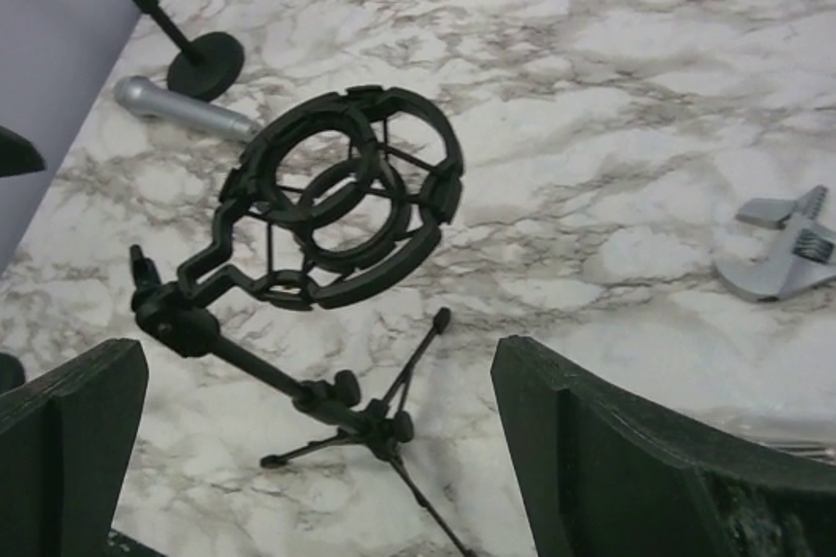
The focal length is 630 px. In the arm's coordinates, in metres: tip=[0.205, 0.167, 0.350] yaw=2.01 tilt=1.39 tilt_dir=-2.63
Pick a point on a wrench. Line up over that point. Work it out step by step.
Wrench: pixel (784, 251)
Spot straight below the gripper: (539, 521)
Offset right in the image ≈ 0.191 m
Offset up in the image ≈ 0.155 m
Image right, in the arm's axes = (cos(yaw), sin(yaw)) = (cos(2.01), sin(2.01)) = (-0.425, 0.905)
Image up, in the arm's axes = (-sin(yaw), cos(yaw)) = (-0.905, -0.425)
Move = offset right × image right + offset up × image up = 0.191 × (-0.425, 0.905) + 0.155 × (-0.905, -0.425) = (-0.221, 0.107) m
Target = tip + move = (0.205, 0.167) + (-0.221, 0.107) = (-0.016, 0.274) m
Length of the move = √((-0.221)² + 0.107²) = 0.246 m
Lined up already (within 0.02 m)? 0.246 ≥ 0.02, so no
